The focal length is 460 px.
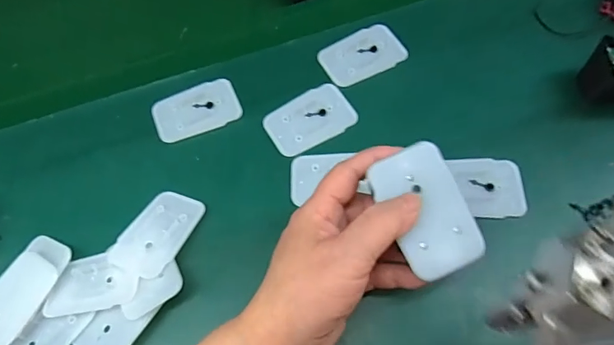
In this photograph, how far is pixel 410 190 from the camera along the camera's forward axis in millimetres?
262

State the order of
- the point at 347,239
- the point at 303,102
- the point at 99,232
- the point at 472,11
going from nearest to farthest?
the point at 347,239
the point at 99,232
the point at 303,102
the point at 472,11

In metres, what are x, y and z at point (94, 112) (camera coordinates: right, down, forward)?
(-0.181, -0.051, 0.377)

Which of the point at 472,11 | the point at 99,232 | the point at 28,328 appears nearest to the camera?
the point at 28,328

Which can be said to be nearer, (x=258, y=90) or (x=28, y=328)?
(x=28, y=328)

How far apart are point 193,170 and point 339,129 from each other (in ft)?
0.40

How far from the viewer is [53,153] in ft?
1.19

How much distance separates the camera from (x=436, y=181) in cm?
26.4

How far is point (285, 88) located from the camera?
1.268 ft

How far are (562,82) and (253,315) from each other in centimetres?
31.7

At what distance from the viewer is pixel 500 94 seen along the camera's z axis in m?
0.39

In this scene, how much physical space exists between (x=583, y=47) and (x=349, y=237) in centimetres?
29.9

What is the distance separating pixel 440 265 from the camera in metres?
0.26

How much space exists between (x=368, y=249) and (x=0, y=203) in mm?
292

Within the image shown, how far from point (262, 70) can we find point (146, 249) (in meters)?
0.18

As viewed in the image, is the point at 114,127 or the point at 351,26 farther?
the point at 351,26

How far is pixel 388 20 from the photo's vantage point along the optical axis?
1.370 ft

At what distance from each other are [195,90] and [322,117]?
110 millimetres

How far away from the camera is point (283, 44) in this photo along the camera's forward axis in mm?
408

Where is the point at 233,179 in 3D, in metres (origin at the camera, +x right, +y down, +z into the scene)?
(-0.058, 0.005, 0.354)

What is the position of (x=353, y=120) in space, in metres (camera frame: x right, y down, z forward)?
(0.037, -0.042, 0.374)

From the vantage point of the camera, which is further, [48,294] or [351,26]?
[351,26]

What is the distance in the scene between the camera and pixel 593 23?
0.41m
